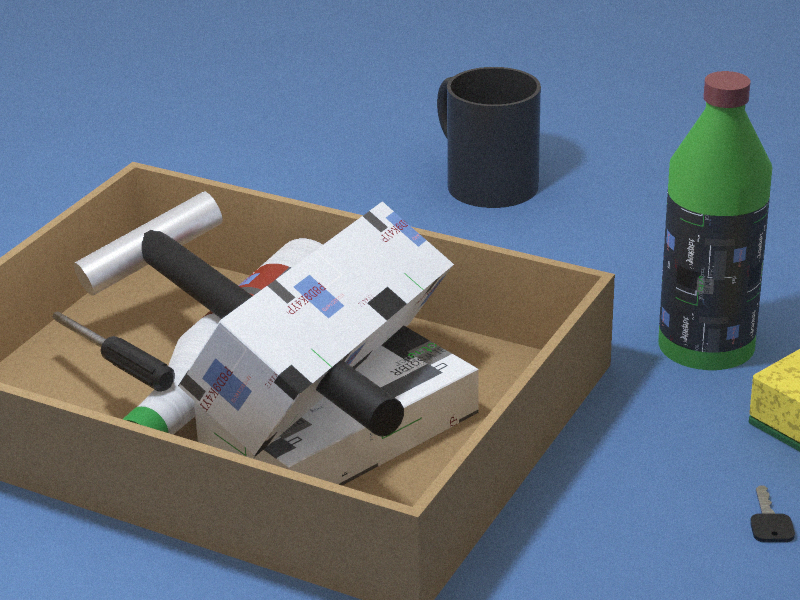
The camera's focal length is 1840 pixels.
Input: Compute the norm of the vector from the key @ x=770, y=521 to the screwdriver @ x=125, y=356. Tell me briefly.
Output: The distance is about 1.4ft.
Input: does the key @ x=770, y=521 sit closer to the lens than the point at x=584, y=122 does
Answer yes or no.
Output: yes
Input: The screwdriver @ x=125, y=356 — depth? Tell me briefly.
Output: I'd say 4.0ft.
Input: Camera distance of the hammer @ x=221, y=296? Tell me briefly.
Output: Looks like 4.0ft.
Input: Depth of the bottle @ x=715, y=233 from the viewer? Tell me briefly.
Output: About 4.1ft.
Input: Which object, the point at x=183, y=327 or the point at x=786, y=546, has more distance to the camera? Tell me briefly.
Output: The point at x=183, y=327 lies farther out.
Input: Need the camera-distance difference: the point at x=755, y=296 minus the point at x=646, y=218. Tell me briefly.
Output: Just about -0.7ft.
